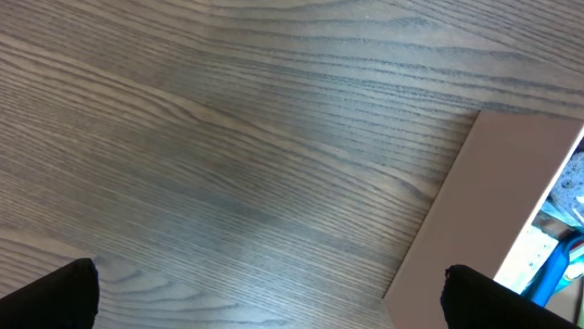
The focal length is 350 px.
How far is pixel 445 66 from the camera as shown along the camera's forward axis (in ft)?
0.92

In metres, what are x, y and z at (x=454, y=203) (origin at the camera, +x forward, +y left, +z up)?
(0.274, -0.123, -0.029)

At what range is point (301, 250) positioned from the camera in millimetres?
313

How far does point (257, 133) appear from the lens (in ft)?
0.96

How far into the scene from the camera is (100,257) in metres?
0.31

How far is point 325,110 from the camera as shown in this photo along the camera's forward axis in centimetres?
28.8

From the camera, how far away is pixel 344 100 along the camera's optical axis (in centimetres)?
28.6

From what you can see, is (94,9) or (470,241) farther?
(94,9)

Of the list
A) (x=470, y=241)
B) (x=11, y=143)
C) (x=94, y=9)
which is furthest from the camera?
(x=11, y=143)

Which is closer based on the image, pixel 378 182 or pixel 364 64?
pixel 364 64

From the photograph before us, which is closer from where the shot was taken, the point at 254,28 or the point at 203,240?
the point at 254,28

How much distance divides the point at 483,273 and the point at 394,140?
119 mm

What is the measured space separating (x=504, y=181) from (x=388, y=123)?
0.311 feet

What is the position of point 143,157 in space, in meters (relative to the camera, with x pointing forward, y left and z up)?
(0.295, 0.127, 0.006)

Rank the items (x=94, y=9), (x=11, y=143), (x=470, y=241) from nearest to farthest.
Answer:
(x=470, y=241) < (x=94, y=9) < (x=11, y=143)

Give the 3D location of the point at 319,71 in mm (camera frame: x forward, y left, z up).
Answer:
(281, -22, 75)

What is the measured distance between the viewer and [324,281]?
0.32 meters

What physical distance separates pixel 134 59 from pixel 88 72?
0.134 ft

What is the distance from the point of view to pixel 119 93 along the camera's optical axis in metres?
0.28

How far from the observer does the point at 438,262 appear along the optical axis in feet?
0.86

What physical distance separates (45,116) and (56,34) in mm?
70

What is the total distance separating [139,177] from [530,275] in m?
0.33

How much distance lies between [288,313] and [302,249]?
6.4cm
